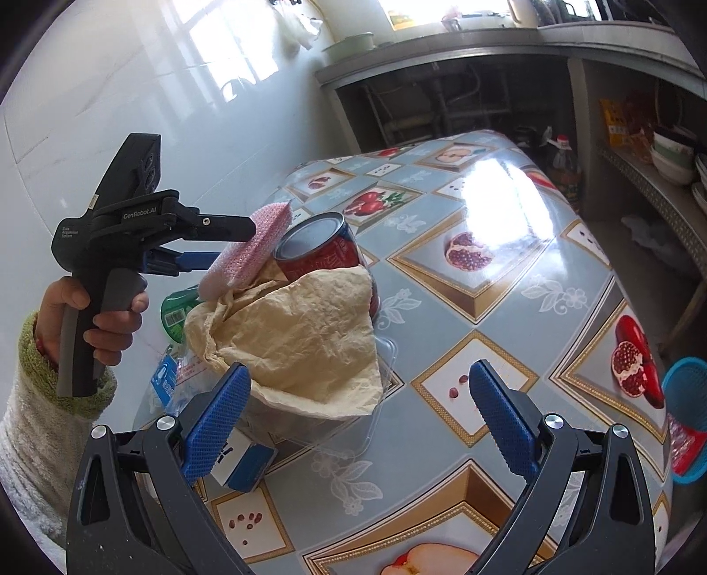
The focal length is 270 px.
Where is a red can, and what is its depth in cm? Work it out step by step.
Pixel: (327, 261)
Opposite edges: (273, 252), (354, 239)
Apparent span = sqrt((354 - 273)**2 + (252 - 239)**2) = 82 px
Real span ~ 6.2 cm
Distance from the camera = focal length * real span / apparent span = 270 * 6.2 / 82 = 20.4 cm
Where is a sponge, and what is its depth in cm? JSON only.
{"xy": [248, 261], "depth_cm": 17.6}
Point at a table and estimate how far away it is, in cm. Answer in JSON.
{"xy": [507, 283], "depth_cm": 21.6}
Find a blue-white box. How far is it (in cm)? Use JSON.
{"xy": [238, 460], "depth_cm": 15.1}
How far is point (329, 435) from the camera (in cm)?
18.2
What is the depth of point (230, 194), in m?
0.53
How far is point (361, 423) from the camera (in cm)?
18.1
